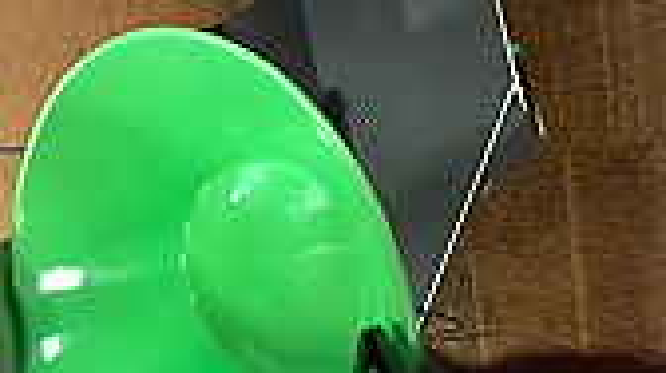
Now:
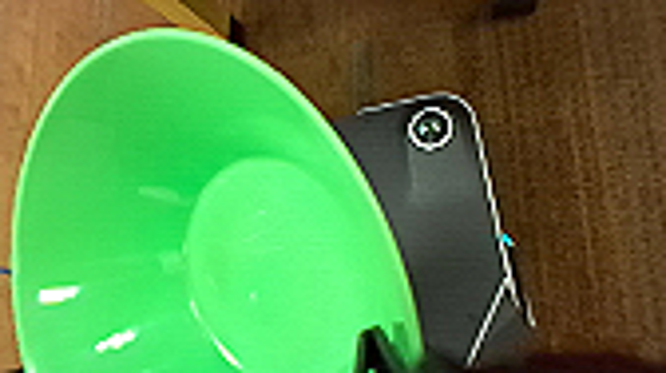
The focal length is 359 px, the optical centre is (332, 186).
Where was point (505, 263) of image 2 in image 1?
[513, 71]
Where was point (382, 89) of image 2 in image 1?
out of view
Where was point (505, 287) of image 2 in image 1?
[513, 93]
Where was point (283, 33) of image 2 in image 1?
out of view
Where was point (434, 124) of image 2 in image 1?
out of view
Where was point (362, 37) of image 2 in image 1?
out of view
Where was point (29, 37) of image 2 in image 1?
out of view
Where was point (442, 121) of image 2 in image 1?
out of view
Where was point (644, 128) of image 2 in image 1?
out of view
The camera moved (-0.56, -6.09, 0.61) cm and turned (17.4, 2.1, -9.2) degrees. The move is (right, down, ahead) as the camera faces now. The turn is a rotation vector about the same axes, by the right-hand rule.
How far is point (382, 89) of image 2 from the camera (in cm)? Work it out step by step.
In image 1: out of view, so can't triangulate
Depth ~ 79.7 cm
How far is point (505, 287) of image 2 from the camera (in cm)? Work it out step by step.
In image 1: (513, 93)
Lens distortion: small
Corrected for the turn = (513, 93) rotated by (-17.4, -2.1, 9.2) degrees = (497, 232)
Disparity in y = 232 - 287 = -55 px
Pixels from centre = 232 - 186 = 46 px
Depth = (focal length * move down - pixels from centre * move ahead) / disparity = (359 * (-6.09) - 46 * 0.61) / (-55) = (-2186.31 - 28.06) / (-55) = -2214.37 / (-55) = 40.3 cm
